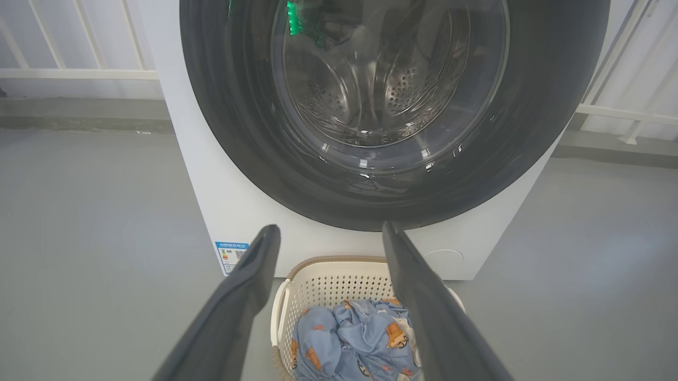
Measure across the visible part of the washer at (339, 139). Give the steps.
Physical size ≈ 51.3 cm
Edge pixels: (177, 139), (556, 139)
Apparent size = 556 - 177 = 379 px
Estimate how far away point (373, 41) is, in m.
0.359
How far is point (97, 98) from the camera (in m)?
1.090
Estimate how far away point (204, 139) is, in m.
0.382
